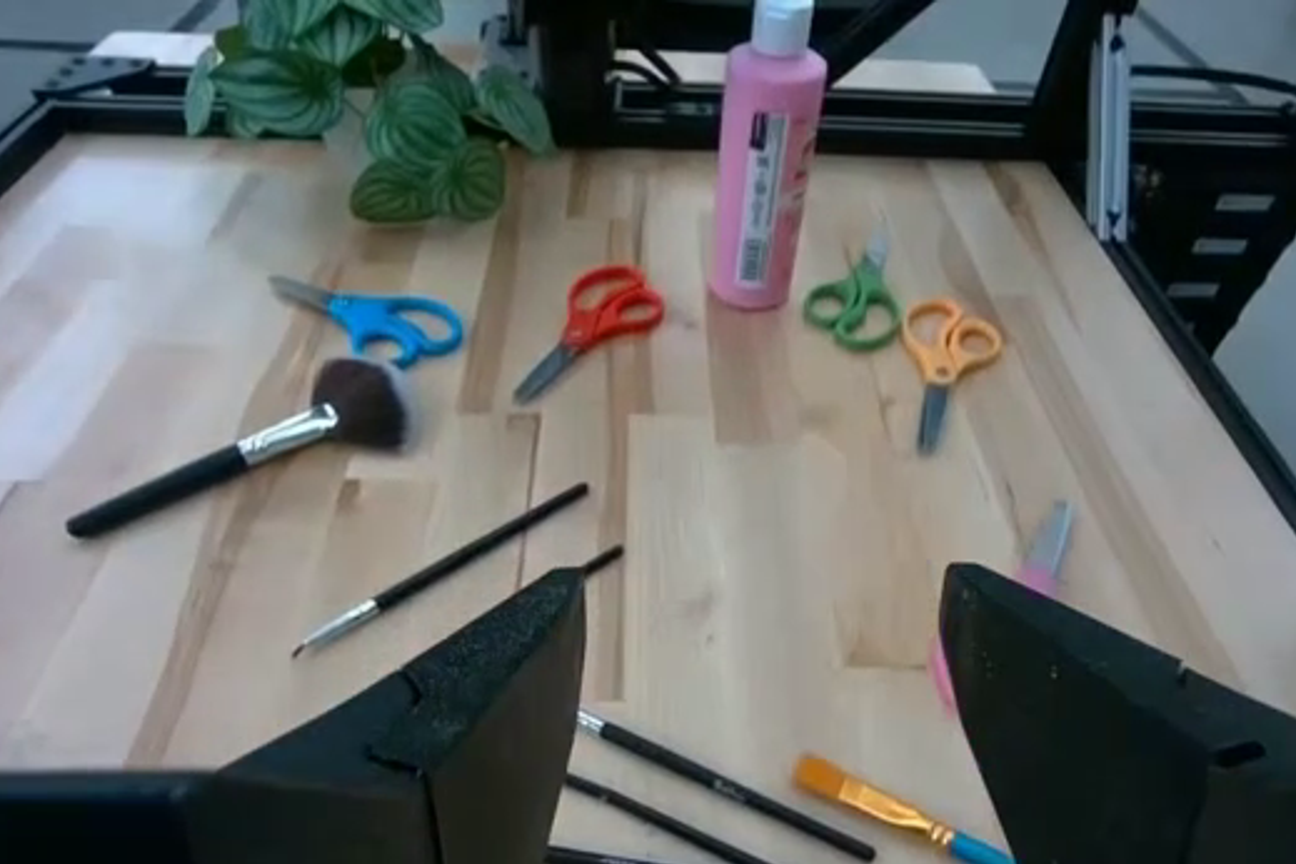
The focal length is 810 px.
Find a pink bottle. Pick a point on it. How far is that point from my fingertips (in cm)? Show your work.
Where the fingertips would meet: at (769, 598), depth ≈ 11.0 cm
Pink bottle: at (772, 66), depth ≈ 38.4 cm
Ahead = object depth - fingertip depth = 38.4 - 11.0 = 27.4 cm
Right of the fingertips ≈ 2.8 cm
Down from the fingertips ≈ -20.5 cm
Distance = √(ahead² + right² + down²) = √(27.4² + 2.8² + (-20.5)²) = 34.3 cm
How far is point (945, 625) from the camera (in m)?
0.11
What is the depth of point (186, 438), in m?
0.39
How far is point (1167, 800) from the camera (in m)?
0.06
